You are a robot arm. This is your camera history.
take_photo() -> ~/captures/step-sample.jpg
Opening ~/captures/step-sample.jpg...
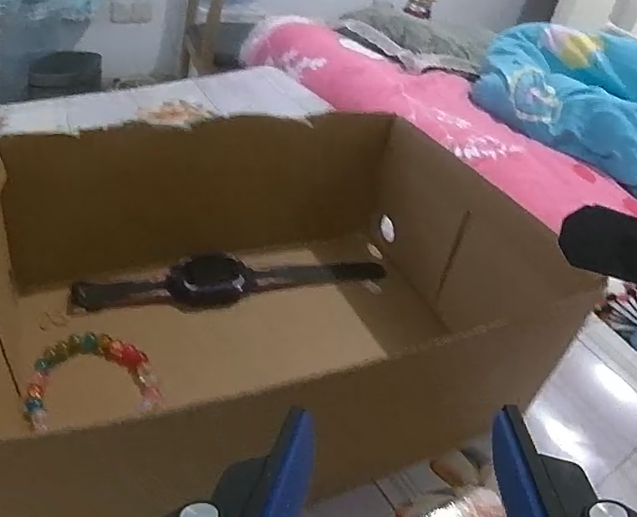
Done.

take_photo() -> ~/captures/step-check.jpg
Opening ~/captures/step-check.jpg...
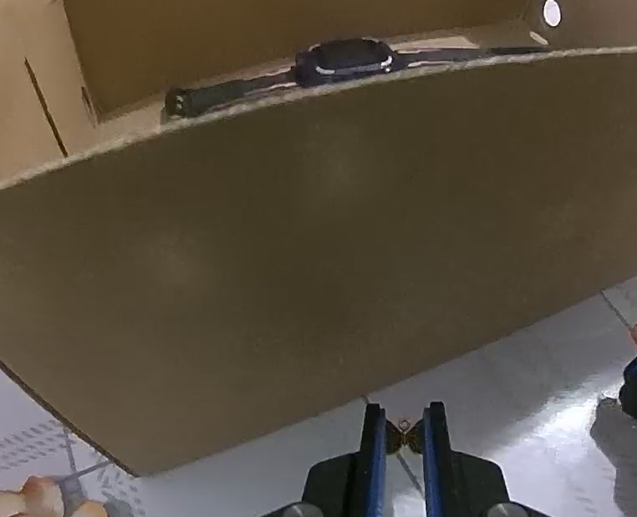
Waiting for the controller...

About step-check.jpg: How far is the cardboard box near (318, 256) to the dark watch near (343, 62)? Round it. 8 in
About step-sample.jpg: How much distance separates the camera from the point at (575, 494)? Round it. 3 in
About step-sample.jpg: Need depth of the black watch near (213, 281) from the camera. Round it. 14 in
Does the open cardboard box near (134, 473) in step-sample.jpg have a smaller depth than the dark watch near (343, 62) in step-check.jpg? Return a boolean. true
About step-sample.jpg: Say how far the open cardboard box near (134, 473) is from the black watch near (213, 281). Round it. 8 in
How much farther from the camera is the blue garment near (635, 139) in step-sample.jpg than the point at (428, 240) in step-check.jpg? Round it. 21 in
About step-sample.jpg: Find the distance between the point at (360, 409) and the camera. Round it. 8 in
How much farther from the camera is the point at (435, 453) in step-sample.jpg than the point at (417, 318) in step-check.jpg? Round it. 6 in
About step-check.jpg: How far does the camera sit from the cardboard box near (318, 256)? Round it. 4 in
